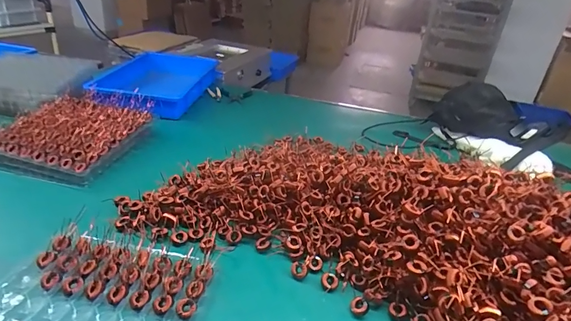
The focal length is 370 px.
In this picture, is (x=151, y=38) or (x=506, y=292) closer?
(x=506, y=292)

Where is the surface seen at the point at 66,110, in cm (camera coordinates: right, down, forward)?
(-52.7, -12.1, 88.1)

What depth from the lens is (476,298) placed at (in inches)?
19.54

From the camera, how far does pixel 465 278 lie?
0.521 metres

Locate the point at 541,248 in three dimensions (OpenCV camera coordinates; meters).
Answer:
(0.354, 0.121, 0.511)

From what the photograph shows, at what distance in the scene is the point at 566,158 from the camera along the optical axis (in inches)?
44.23

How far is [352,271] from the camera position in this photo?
588 mm

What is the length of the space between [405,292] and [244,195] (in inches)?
12.41

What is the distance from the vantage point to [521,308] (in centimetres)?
48.2

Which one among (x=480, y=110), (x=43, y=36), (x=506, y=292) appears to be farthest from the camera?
(x=43, y=36)

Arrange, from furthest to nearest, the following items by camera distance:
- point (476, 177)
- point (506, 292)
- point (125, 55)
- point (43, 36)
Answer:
point (43, 36), point (125, 55), point (476, 177), point (506, 292)

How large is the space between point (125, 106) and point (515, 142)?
1.001 meters

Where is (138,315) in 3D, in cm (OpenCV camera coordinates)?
(-19.5, 20.7, 48.7)

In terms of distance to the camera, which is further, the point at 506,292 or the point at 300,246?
the point at 300,246

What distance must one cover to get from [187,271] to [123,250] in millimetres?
109

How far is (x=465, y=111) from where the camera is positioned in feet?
3.444

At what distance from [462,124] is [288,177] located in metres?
0.614

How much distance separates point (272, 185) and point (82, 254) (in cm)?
33.2

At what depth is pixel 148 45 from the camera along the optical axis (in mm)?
1632

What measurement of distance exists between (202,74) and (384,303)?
98.4 cm

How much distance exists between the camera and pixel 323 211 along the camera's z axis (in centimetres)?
63.8

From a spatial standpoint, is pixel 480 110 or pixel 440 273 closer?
pixel 440 273

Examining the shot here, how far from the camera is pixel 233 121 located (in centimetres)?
119.3
